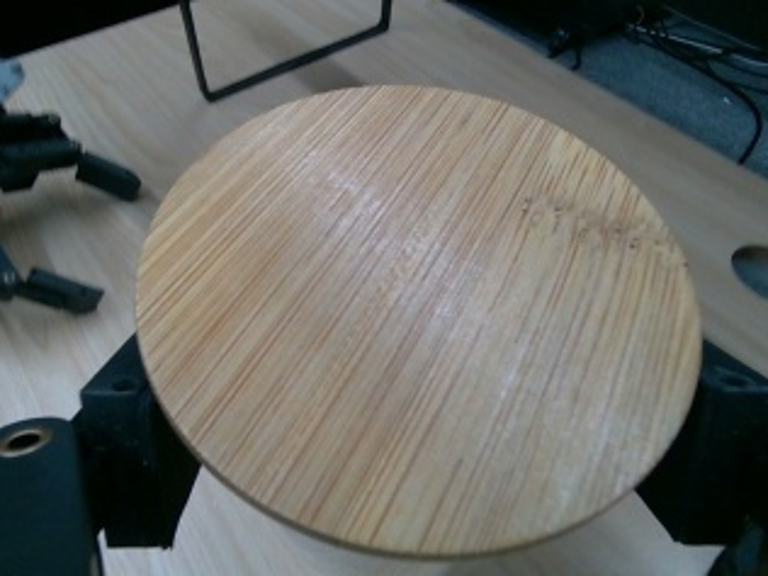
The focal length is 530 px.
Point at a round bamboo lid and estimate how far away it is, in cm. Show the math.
Location: (414, 309)
Opposite edges: (137, 320), (698, 320)
Size in pixels = 698 - 137 = 561 px
True size ≈ 7.6 cm
Depth = focal length · true size / size in pixels = 530 · 7.6 / 561 = 7.2 cm
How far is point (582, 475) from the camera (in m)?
0.060
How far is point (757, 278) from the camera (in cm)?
36.2
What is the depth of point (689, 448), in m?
0.073
